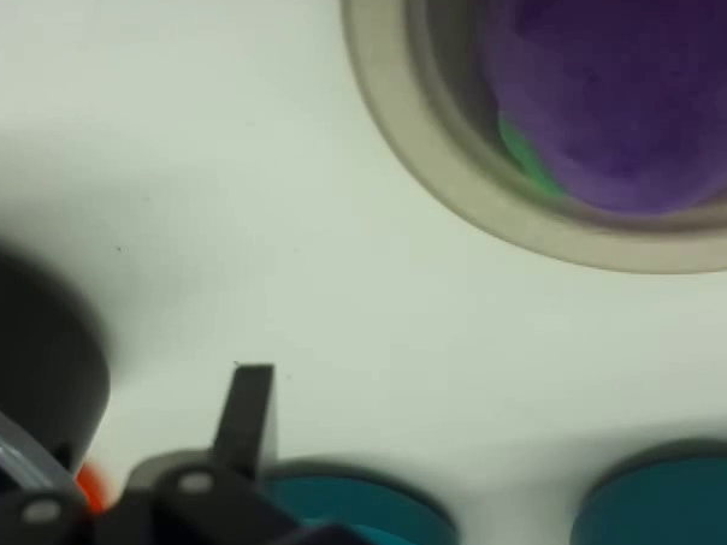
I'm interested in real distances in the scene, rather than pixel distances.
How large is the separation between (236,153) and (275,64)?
0.035m

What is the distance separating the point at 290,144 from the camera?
10.64 inches

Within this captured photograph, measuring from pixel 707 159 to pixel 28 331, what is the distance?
22.2cm

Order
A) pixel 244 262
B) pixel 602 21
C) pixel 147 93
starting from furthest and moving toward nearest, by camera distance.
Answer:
pixel 244 262 → pixel 147 93 → pixel 602 21

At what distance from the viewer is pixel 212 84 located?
0.258 m

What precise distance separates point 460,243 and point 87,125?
0.124 metres

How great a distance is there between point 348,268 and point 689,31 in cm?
15.9

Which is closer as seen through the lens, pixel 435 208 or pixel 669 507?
pixel 435 208

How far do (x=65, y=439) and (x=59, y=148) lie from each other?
0.098 metres

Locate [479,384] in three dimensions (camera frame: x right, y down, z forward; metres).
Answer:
(0.044, 0.043, 0.341)

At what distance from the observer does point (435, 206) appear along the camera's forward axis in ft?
0.926

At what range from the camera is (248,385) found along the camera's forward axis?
0.144 m

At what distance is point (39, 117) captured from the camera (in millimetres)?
272

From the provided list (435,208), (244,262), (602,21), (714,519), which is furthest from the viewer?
(714,519)

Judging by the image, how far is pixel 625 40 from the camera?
0.168 meters

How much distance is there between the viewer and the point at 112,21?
247 mm

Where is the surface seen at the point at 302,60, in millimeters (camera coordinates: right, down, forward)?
(-17, -60, 250)

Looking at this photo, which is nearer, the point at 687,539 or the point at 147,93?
the point at 147,93

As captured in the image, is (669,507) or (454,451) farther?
(454,451)

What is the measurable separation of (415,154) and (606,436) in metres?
0.184

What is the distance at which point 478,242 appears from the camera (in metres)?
0.291

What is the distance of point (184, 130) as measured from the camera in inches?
10.61

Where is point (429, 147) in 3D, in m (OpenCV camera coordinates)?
(0.016, -0.031, 0.222)
